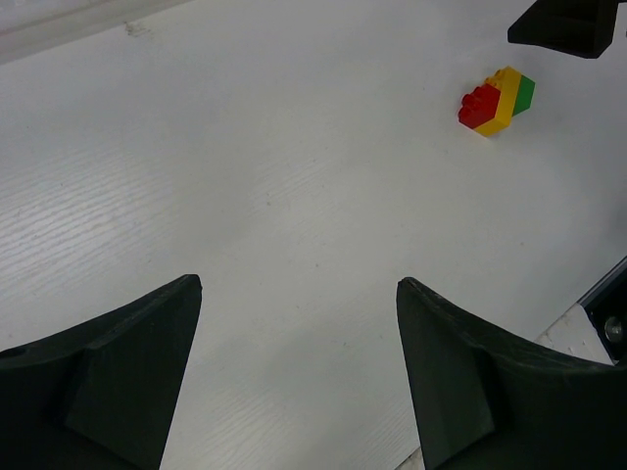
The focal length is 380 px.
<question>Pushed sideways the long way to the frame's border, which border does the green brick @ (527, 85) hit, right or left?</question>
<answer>left</answer>
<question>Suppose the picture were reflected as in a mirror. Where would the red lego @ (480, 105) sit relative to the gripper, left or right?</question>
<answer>left</answer>
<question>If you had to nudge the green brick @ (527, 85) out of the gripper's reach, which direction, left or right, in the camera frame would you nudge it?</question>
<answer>right</answer>
